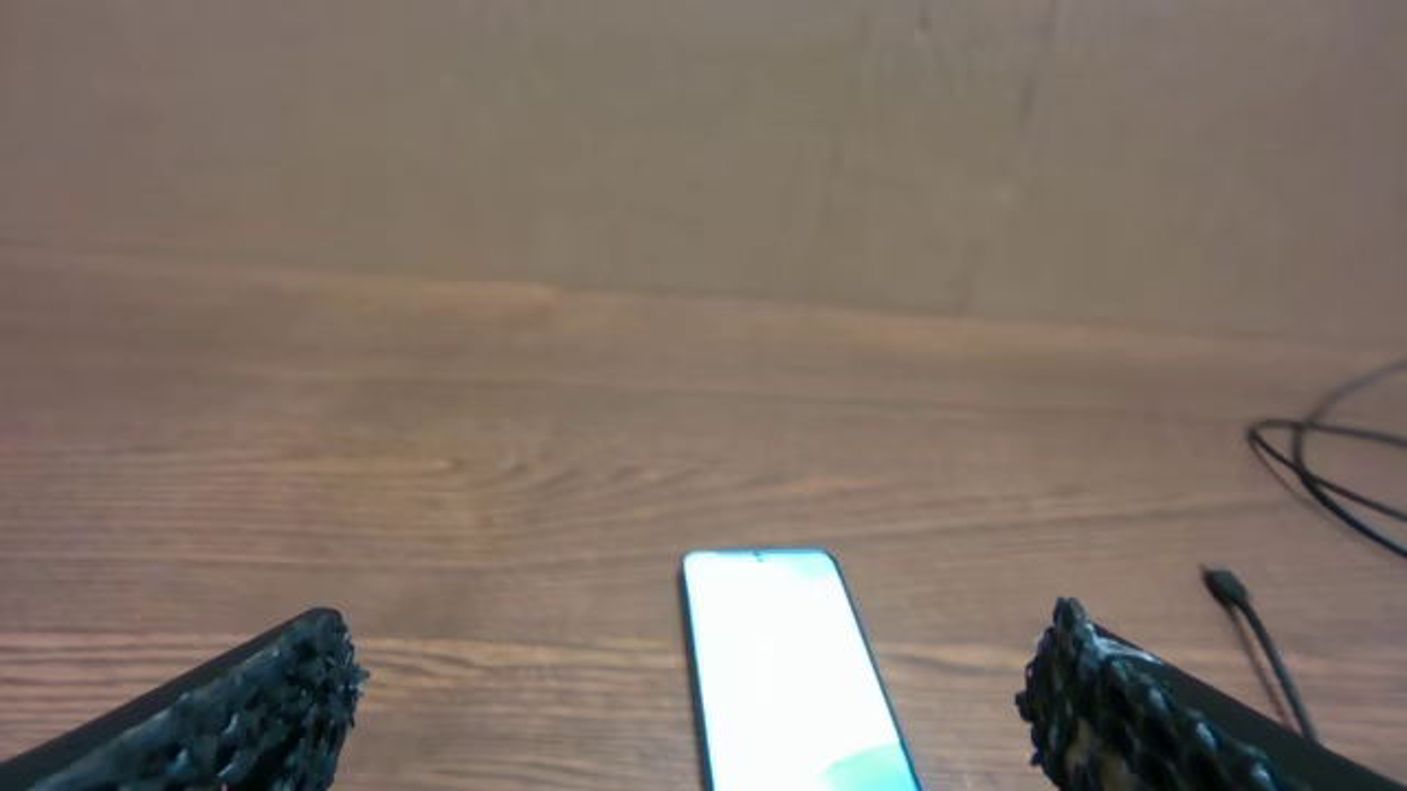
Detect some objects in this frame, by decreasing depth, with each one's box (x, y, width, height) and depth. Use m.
- black cable: [1247, 358, 160, 200], 0.458 m
- black cable: [1203, 569, 114, 171], 0.362 m
- white smartphone: [682, 547, 239, 244], 0.280 m

